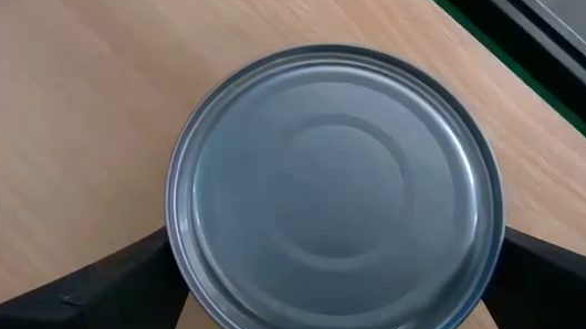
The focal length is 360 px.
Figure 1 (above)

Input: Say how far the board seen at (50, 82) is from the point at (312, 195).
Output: 11.1 centimeters
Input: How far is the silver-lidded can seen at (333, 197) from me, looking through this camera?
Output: 9.0 centimeters
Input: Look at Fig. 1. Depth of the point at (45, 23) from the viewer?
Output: 13.8 centimeters
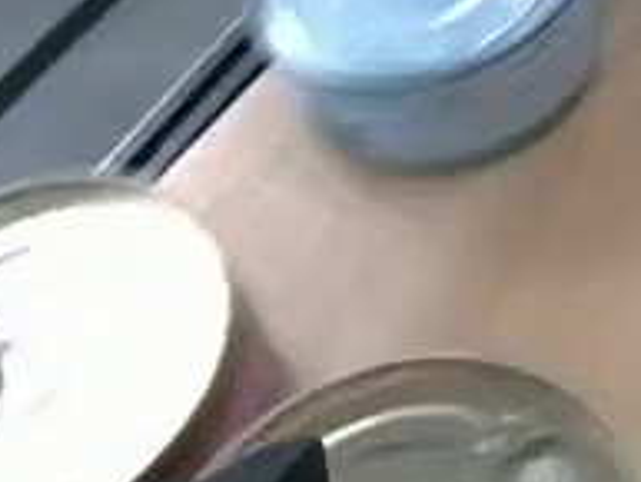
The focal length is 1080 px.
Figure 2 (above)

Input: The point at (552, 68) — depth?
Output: 25.6 centimeters
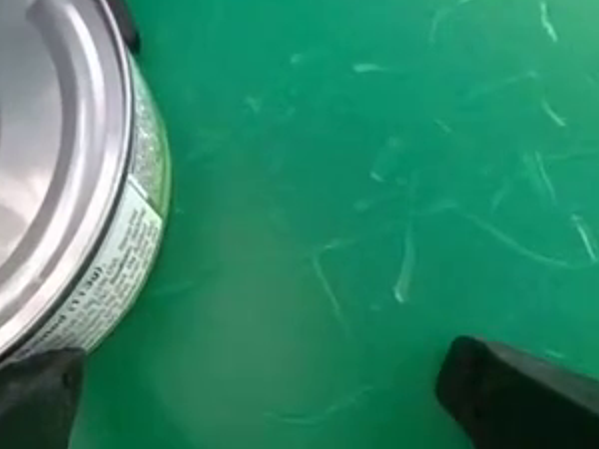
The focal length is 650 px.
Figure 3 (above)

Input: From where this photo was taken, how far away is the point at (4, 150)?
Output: 9.8 centimeters
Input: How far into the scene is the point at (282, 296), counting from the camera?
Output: 11.8 centimeters
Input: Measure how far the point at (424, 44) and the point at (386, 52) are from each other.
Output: 0.7 centimeters
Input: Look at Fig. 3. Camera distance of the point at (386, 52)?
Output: 13.1 centimeters
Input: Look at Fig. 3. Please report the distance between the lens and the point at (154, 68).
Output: 13.2 centimeters
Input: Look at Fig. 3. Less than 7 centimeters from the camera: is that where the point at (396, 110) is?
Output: nope
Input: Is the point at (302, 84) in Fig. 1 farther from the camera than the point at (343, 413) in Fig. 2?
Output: nope
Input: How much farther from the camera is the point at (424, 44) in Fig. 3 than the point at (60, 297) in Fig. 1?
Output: 7.0 centimeters
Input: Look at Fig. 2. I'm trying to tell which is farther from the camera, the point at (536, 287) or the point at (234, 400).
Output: the point at (536, 287)
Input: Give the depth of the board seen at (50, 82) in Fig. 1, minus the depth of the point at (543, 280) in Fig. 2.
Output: -10.4 centimeters
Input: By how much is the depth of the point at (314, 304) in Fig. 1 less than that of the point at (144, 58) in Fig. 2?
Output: 177.4 centimeters
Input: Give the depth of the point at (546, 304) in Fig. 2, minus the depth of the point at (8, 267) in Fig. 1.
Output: 11.4 centimeters
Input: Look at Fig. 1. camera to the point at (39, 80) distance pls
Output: 13.3 centimeters
